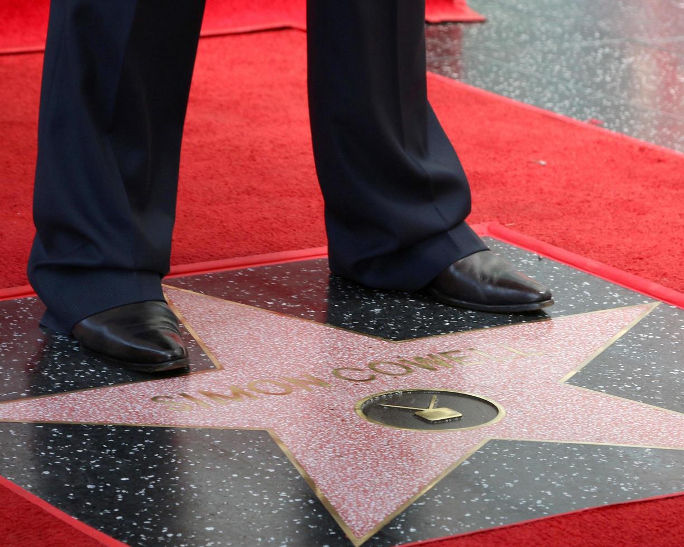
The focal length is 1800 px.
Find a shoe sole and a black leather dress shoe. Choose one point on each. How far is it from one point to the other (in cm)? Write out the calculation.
Shoe sole: pixel (489, 307), depth ≈ 227.9 cm
Black leather dress shoe: pixel (489, 286), depth ≈ 227.9 cm
Difference across the image ≈ 2.6 cm
Depth difference = 227.9 - 227.9 = 0.0 cm
Distance = √(difference across the image² + depth difference²) = √(2.6² + 0.0²) = 2.6 cm
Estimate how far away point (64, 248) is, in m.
2.150
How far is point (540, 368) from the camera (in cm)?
210.6
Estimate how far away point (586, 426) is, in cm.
196.6
